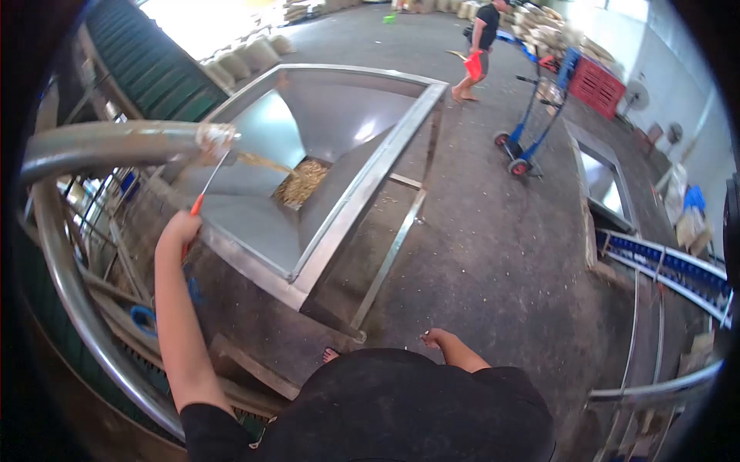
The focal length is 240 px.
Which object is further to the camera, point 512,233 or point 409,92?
point 512,233

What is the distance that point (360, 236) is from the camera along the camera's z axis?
157.4 centimetres

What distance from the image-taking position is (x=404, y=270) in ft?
5.01

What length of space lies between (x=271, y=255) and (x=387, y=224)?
0.86m

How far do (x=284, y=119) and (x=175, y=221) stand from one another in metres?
0.92

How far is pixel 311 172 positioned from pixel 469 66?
6.290ft

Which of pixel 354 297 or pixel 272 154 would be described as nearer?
pixel 272 154

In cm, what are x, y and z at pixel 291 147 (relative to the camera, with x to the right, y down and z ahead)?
(-43.5, -41.9, 105.6)

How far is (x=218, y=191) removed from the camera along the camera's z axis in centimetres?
100.9

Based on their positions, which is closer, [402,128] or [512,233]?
[402,128]

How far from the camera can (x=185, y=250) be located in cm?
33.8

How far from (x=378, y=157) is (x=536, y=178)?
1.90 m

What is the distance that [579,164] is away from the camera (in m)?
1.84

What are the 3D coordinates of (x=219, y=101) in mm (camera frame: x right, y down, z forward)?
(-928, -758, 980)

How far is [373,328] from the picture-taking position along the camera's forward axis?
4.385 ft

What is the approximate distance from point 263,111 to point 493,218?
5.576 feet

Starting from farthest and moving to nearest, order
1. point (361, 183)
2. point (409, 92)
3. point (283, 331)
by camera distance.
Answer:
point (283, 331) → point (409, 92) → point (361, 183)

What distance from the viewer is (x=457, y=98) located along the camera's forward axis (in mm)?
2181

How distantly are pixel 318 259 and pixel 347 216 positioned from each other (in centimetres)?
11.1

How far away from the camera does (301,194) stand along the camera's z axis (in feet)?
3.52

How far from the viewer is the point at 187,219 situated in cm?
33.4

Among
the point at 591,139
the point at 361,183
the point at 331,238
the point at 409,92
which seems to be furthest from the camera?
the point at 591,139

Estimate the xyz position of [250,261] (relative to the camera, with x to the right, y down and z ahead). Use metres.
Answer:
(-0.283, 0.063, 0.460)
